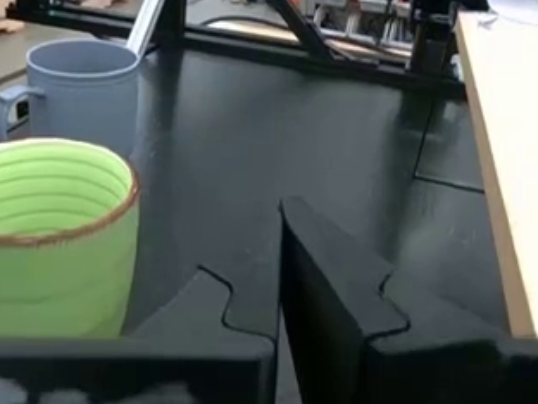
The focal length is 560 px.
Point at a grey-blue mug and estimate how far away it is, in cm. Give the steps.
Pixel: (78, 90)
Edges: (18, 86), (136, 102)
Size in pixels = √((136 − 18)² + (102 − 86)²) = 119 px
True size ≈ 9.1 cm
Depth = focal length × true size ÷ size in pixels = 560 × 9.1 ÷ 119 = 42.8 cm
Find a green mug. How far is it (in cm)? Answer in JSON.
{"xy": [18, 218], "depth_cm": 27.0}
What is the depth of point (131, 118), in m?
0.47
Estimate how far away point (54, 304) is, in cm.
23.0
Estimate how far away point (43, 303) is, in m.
0.23
